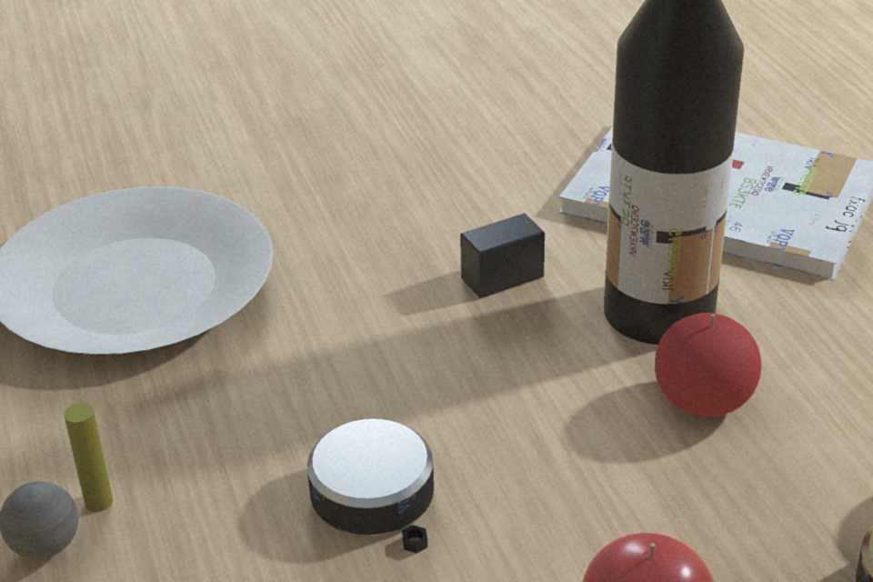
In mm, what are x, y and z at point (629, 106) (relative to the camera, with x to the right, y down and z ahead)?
(135, -129, 1048)

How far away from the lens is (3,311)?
117.1cm

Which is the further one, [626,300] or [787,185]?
[787,185]

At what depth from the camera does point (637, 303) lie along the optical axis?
3.726 feet

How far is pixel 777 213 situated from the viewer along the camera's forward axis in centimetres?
126.1

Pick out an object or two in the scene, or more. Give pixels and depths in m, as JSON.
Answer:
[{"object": "nut", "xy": [413, 534], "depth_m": 0.995}, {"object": "can", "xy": [371, 477], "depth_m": 0.994}]

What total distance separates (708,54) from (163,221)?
511mm

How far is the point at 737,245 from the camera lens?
1.238 meters

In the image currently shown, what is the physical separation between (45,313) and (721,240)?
0.532m

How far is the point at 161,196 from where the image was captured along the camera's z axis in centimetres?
129.9

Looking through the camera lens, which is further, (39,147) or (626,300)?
(39,147)

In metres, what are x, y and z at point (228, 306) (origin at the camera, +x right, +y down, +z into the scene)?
(-0.163, 0.012, 1.177)

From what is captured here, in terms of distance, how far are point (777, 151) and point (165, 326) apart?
0.563 meters

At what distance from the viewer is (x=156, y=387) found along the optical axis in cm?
112.7

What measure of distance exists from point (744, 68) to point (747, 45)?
49mm

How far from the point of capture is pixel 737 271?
1.226m

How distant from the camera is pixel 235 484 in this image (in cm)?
104.2

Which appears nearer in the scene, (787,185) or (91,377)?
(91,377)
